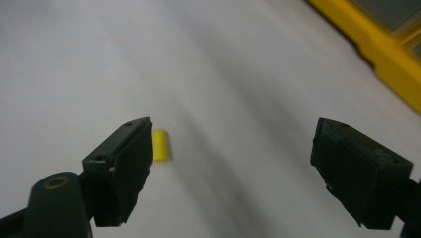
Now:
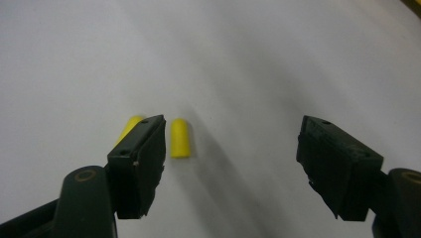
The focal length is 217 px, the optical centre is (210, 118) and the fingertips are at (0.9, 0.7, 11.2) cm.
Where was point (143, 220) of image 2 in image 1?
[124, 227]
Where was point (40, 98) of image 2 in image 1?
[39, 113]
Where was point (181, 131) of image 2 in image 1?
[159, 138]
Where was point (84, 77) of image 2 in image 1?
[79, 95]
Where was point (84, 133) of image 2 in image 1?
[78, 142]
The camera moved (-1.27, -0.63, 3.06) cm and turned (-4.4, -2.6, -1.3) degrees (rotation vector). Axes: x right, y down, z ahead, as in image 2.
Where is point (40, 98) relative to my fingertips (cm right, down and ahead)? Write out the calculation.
Same point in image 1: (39, 113)
Lens distortion: small
Without the rotation = (39, 113) rotated by (4.4, 2.6, 1.3) degrees = (54, 93)
Parallax in x = 54 − 40 = 14 px
Pixels from centre = 54 − 210 = -156 px
Depth = (focal length × move right − pixels from centre × move ahead) ÷ parallax = (217 × (-1.27) − (-156) × 3.06) ÷ 14 = (-275.59 − (-477.36)) ÷ 14 = 201.77 ÷ 14 = 14.4 cm
Right of the camera = (x − centre x) × depth ÷ focal length = (40 − 210) × 14.4 ÷ 217 = -11.3 cm
Down from the camera = (y − centre y) × depth ÷ focal length = (98 − 118) × 14.4 ÷ 217 = -1.3 cm
From the fingertips = (right, down, depth) − fingertips = (-11.3, -1.3, 14.4) − (0.9, 0.7, 11.2) = (-12.2, -2.0, 3.2) cm
If I closed now, would that point be between the fingertips? no
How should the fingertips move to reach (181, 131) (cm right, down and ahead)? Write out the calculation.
Same point in image 1: (159, 138)
Lens distortion: small
Without the rotation = (159, 138) rotated by (4.4, 2.6, 1.3) degrees = (169, 120)
Parallax in x = 169 − 181 = -12 px
Pixels from centre = 169 − 210 = -41 px
Depth = (focal length × move right − pixels from centre × move ahead) ÷ parallax = (217 × (-1.27) − (-41) × 3.06) ÷ (-12) = (-275.59 − (-125.46)) ÷ (-12) = -150.13 ÷ (-12) = 12.5 cm
Right of the camera = (x − centre x) × depth ÷ focal length = (181 − 210) × 12.5 ÷ 217 = -1.7 cm
Down from the camera = (y − centre y) × depth ÷ focal length = (131 − 118) × 12.5 ÷ 217 = 0.7 cm
From the fingertips = (right, down, depth) − fingertips = (-1.7, 0.7, 12.5) − (0.9, 0.7, 11.2) = (-2.6, 0.0, 1.3) cm
If I closed now, would that point be between the fingertips? maybe
